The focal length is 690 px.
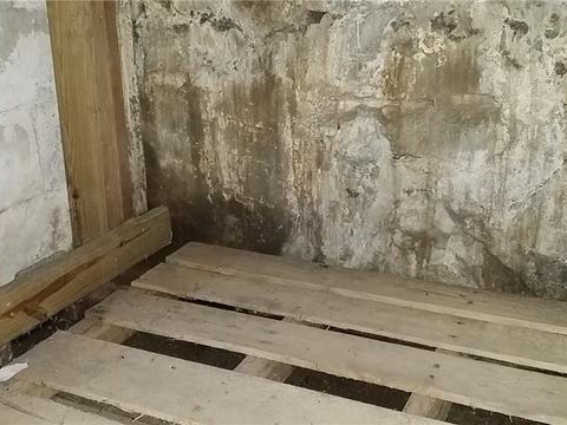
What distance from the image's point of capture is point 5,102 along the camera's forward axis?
6.00ft

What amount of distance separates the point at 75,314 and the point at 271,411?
31.5 inches

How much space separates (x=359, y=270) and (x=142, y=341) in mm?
700

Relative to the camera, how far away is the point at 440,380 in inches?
62.9

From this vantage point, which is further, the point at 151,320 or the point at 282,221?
the point at 282,221

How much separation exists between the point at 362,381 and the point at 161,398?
0.50m

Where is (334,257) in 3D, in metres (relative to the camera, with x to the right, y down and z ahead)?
(0.16, 0.15, 2.21)

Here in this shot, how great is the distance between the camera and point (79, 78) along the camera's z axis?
2065mm

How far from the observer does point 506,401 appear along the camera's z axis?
151 cm

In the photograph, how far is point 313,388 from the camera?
1705 mm

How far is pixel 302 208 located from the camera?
2197 mm

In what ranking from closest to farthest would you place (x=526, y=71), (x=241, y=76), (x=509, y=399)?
(x=509, y=399)
(x=526, y=71)
(x=241, y=76)

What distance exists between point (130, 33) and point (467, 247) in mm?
1258

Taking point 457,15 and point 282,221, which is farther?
point 282,221

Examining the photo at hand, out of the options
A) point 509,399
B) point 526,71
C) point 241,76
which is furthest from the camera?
point 241,76

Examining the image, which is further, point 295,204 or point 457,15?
point 295,204

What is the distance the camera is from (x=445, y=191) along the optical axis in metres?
2.00

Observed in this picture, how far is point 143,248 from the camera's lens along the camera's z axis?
2.31m

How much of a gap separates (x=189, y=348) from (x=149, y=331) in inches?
4.8

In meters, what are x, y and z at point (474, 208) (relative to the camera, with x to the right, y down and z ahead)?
(0.54, -0.01, 1.98)

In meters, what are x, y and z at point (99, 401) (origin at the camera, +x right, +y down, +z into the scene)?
(-0.42, 0.44, 1.58)

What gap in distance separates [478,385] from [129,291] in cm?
105

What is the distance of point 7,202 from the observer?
1887 mm
